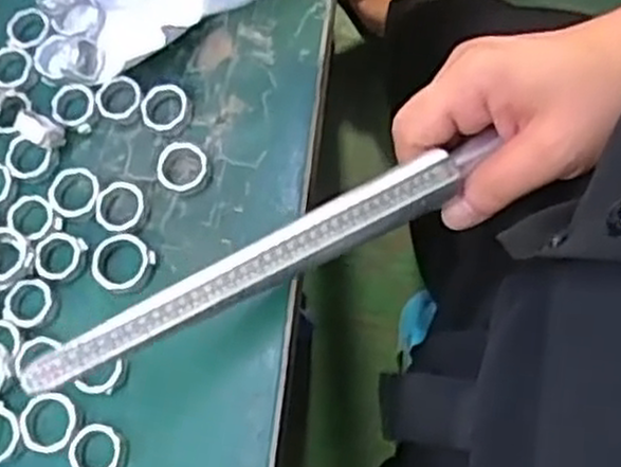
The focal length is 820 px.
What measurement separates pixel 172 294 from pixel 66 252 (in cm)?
8.2

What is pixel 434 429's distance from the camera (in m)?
0.360

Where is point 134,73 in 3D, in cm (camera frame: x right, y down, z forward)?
(-7.8, -7.1, 36.2)

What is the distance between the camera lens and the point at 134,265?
34.4cm

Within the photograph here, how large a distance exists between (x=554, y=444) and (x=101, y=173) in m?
0.220

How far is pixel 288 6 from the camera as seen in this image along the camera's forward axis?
367 mm

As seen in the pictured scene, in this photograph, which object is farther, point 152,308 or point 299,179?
point 299,179

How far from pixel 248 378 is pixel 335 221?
7.2 cm

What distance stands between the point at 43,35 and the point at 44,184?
70 mm

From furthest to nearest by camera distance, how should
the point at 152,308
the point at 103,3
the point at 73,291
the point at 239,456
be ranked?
the point at 103,3, the point at 73,291, the point at 239,456, the point at 152,308

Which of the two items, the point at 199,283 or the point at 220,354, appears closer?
the point at 199,283

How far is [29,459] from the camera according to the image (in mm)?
320

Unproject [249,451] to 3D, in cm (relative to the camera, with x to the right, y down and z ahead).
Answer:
(-2.4, 8.4, 31.2)

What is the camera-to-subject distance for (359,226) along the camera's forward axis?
12.25 inches

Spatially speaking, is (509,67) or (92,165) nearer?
(509,67)

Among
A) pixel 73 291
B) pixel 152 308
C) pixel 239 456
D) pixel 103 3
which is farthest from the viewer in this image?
pixel 103 3

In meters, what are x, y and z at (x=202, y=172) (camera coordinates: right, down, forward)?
(-0.045, -0.026, 0.345)

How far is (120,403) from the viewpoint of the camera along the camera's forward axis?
324 millimetres

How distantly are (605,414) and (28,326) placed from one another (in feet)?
0.742

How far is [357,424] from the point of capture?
3.298ft

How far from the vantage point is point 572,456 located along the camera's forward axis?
23.3cm

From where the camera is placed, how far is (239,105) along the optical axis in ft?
1.174

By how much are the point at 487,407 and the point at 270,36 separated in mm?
185
